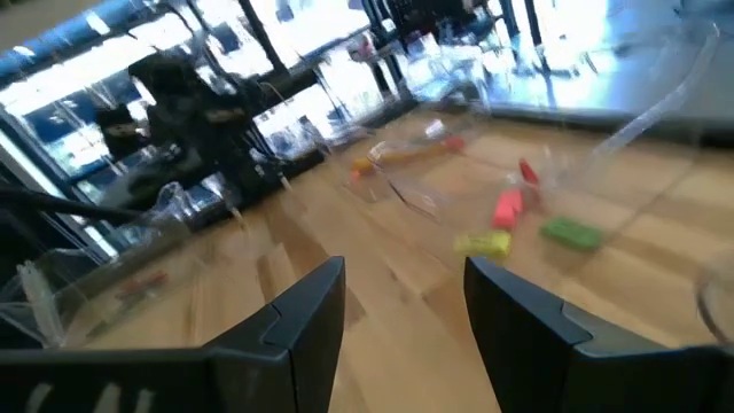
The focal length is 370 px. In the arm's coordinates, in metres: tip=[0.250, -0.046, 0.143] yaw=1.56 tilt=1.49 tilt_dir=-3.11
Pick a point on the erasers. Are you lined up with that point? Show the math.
Erasers: pixel (505, 209)
Going straight down, the gripper lands: below the picture
Gap right in the picture ≈ 0.068 m
Gap up in the picture ≈ 0.240 m
Picture right, in the arm's axes = (cos(yaw), sin(yaw)) = (cos(1.56), sin(1.56)) = (0.011, 1.000)
Picture up, in the arm's axes = (-sin(yaw), cos(yaw)) = (-1.000, 0.011)
Move = gap right * picture right + gap up * picture up = 0.068 * (0.011, 1.000) + 0.240 * (-1.000, 0.011) = (-0.239, 0.071) m
New position = tip + move = (0.250, -0.046) + (-0.239, 0.071) = (0.011, 0.025) m
Length of the move = sqrt((-0.239)^2 + 0.071^2) = 0.249 m
Lined up (within 0.02 m)? 0.249 >= 0.02, so no
